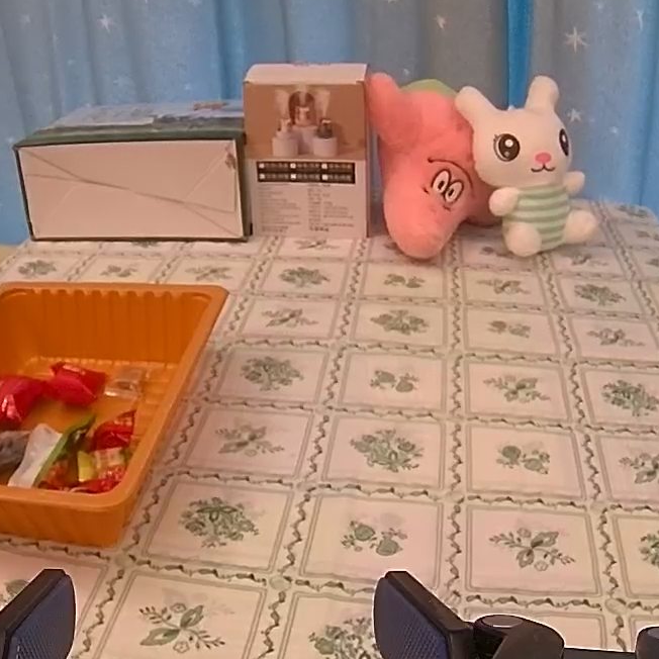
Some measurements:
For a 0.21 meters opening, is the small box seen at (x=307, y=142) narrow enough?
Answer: yes
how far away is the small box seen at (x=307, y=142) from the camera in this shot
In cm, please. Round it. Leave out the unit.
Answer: 78
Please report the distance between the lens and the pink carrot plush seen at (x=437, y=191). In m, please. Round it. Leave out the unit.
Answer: 0.77
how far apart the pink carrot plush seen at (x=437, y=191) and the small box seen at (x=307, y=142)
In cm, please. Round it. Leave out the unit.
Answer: 15
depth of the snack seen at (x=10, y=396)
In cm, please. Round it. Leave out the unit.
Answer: 58
